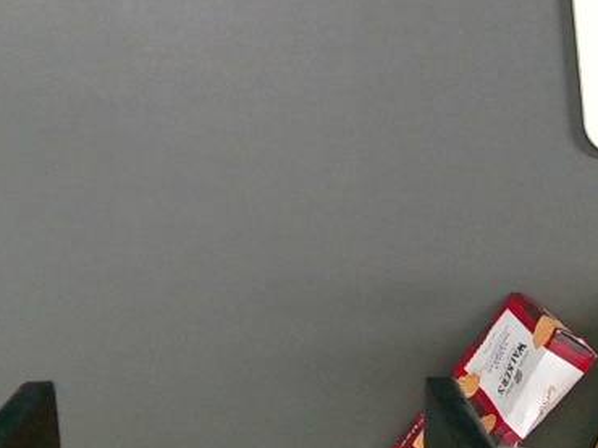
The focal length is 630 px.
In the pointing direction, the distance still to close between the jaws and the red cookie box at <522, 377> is 335 millimeters.
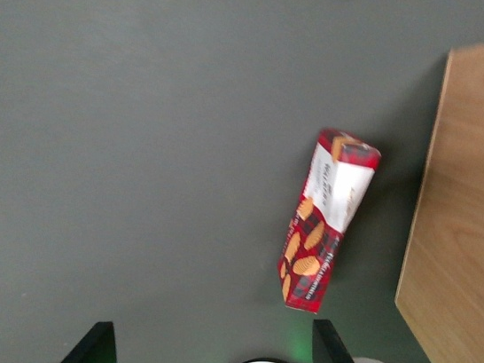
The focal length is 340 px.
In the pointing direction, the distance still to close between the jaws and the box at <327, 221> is 225 millimeters.
